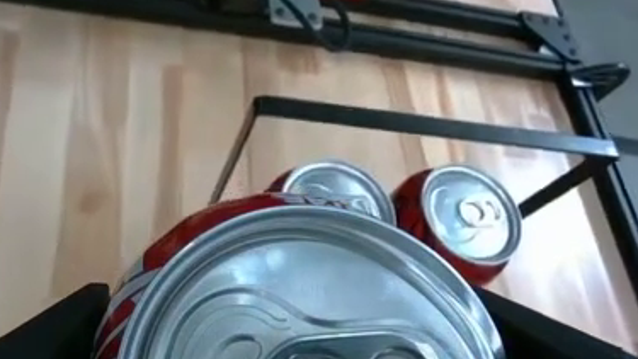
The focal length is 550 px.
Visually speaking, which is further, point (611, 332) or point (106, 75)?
point (611, 332)

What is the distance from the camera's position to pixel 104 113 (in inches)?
16.61

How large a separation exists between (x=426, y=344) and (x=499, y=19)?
59.1cm

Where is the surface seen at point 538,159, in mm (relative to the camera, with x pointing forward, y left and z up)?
(568, -207, 18)

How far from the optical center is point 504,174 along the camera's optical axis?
1.775 feet

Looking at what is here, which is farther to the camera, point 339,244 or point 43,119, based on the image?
point 43,119

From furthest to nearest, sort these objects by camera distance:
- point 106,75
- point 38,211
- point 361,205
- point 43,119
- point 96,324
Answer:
point 106,75
point 43,119
point 38,211
point 361,205
point 96,324

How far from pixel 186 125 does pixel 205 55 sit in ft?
0.260

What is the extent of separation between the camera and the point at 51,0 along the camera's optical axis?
0.448 meters

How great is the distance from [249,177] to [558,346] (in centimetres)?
36.9

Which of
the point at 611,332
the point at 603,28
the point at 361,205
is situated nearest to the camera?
the point at 361,205

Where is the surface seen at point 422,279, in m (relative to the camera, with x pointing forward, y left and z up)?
(0.093, -0.017, -0.017)

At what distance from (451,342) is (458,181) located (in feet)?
0.662

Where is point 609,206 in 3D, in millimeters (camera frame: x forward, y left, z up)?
(561, -270, -27)

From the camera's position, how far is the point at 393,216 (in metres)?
0.256

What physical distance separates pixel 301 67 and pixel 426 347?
454 millimetres

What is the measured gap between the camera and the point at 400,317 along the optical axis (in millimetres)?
90

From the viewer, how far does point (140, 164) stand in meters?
0.411

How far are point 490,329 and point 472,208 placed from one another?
19.4 centimetres

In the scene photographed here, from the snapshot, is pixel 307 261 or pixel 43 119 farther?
pixel 43 119

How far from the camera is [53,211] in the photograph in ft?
1.203

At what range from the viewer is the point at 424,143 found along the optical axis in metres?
0.526

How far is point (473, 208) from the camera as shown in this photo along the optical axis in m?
0.279
